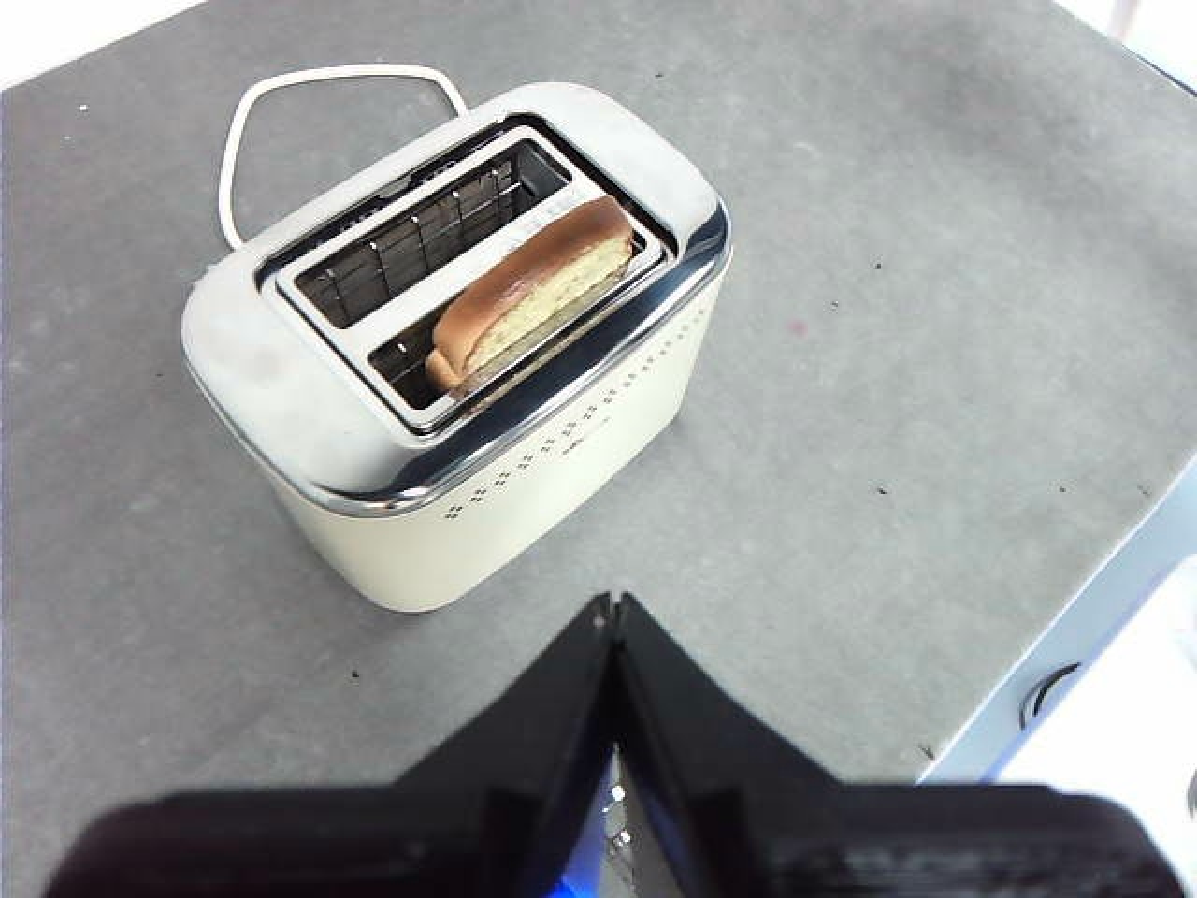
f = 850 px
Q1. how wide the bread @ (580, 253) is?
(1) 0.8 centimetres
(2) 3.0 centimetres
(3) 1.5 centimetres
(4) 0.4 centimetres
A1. 2

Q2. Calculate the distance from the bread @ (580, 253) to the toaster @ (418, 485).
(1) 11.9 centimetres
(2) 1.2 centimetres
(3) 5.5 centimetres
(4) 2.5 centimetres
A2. 1

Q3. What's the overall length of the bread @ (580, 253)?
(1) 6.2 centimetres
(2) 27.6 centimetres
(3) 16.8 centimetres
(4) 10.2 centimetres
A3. 4

